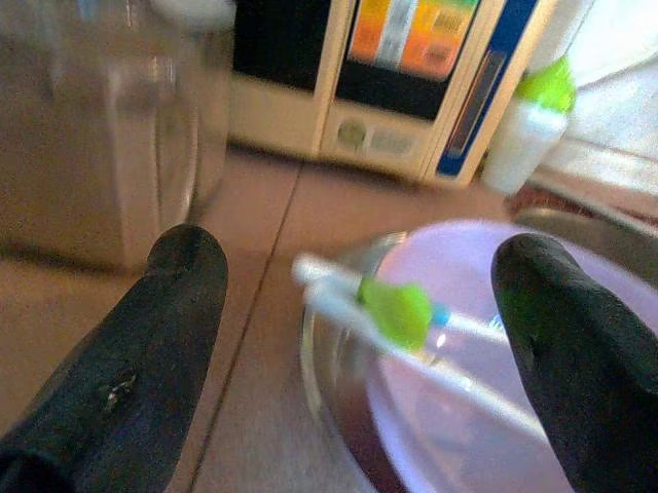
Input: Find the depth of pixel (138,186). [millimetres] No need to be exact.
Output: 173 millimeters.
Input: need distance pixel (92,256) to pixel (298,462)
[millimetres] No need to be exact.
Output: 130 millimeters.
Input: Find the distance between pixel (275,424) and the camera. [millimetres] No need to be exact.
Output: 167 millimeters.
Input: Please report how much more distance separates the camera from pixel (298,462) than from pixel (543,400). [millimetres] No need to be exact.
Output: 80 millimeters.
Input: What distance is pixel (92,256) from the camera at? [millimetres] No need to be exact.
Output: 192 millimeters.
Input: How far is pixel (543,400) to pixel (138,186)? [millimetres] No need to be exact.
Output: 162 millimeters.
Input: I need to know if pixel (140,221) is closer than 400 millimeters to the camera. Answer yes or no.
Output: Yes.
